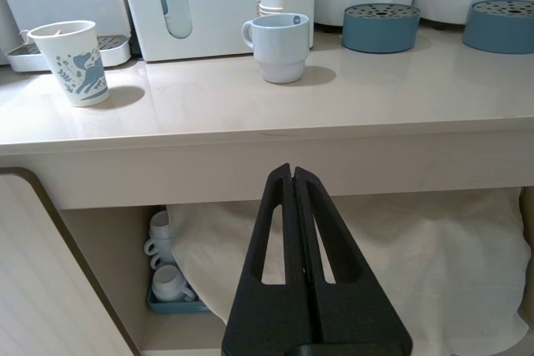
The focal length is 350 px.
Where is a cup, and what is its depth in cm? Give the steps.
Pixel: (276, 32)
Edges: (252, 48), (308, 48)
Apparent size = 308 - 252 = 56 px
Physical size ≈ 7.4 cm
Distance from the camera = focal length * physical size / apparent size = 350 * 7.4 / 56 = 46.2 cm
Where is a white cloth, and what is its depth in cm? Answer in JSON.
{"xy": [440, 240], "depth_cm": 65.1}
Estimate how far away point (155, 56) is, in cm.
56.8
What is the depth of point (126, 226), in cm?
67.3
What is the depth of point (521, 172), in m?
0.43
